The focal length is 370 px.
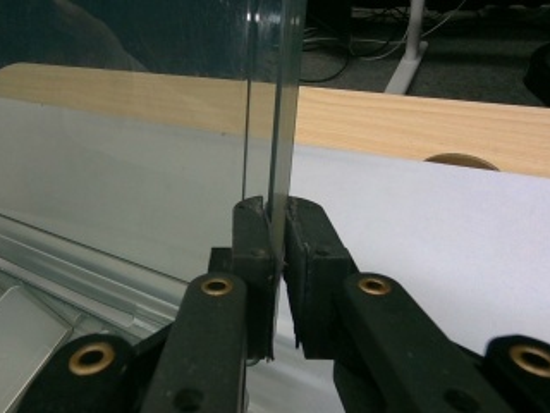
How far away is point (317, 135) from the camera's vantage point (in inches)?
10.87

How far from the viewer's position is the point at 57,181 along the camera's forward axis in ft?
0.456

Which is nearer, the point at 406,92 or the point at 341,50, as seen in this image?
the point at 406,92

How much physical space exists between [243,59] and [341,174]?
0.133 metres

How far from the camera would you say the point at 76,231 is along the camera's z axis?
0.143 m

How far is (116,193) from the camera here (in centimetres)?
12.3

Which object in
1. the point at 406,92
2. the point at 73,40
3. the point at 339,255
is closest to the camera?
the point at 339,255

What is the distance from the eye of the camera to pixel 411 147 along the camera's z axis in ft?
0.834

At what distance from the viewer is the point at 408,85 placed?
135.3cm

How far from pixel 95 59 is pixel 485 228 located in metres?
0.173

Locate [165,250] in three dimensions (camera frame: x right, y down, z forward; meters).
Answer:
(-0.036, 0.014, 0.121)

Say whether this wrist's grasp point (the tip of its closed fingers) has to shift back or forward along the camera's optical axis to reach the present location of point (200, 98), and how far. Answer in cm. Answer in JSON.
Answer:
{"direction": "back", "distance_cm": 1.7}

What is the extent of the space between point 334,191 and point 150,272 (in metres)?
0.113

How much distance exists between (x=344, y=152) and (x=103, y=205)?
0.467 ft

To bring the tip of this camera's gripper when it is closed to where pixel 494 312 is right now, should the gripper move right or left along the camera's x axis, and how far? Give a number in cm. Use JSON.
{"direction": "right", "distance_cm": 8.5}

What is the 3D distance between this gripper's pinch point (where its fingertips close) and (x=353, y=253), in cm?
7.5

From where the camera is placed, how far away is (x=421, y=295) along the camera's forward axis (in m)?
0.159

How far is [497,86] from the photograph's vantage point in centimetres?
131.8

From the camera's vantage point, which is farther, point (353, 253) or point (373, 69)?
point (373, 69)

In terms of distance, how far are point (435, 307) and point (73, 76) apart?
160 millimetres

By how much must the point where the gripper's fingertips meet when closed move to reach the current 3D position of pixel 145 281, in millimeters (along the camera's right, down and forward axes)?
(-44, 19, 13)

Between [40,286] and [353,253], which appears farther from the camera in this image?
[353,253]

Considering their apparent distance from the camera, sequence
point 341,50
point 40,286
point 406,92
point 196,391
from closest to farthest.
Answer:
point 196,391 → point 40,286 → point 406,92 → point 341,50

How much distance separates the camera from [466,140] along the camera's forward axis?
0.828 ft

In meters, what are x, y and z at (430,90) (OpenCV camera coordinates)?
(0.543, -0.409, 1.359)

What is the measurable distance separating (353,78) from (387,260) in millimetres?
1420

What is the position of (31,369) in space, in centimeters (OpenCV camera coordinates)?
(-10.2, 6.8, 14.7)
